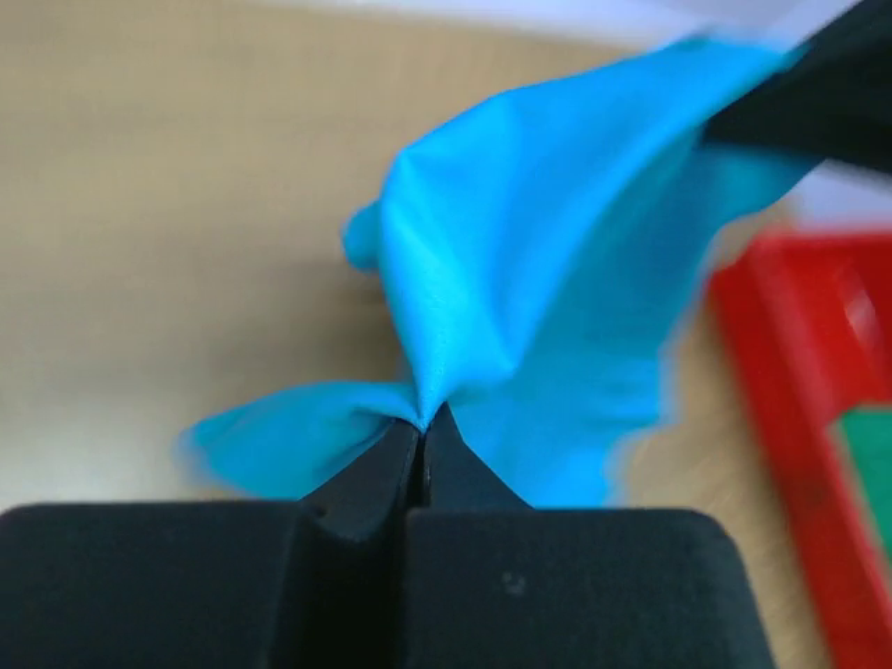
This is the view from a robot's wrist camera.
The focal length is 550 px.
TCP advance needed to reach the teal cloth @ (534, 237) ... 5 cm
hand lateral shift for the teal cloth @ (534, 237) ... 3 cm right
